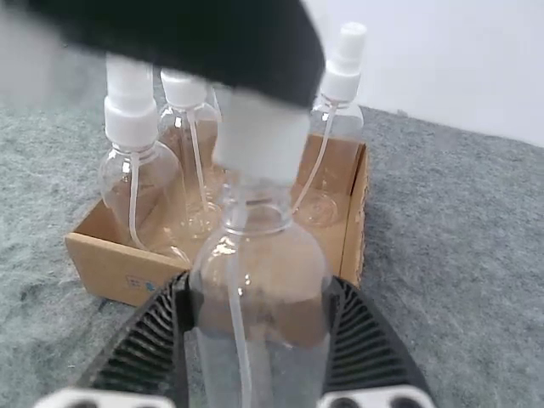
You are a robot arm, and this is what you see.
A straight line from the box at (x=111, y=256) to point (x=444, y=225) would be 285 millimeters long.
The box at (x=111, y=256) lies at roughly 237 millimeters from the camera.
Between point (x=218, y=273) and point (x=444, y=225), the one closer to the camera is point (x=218, y=273).
Seen from the camera, point (x=397, y=86) lies at a depth of 482 millimeters.
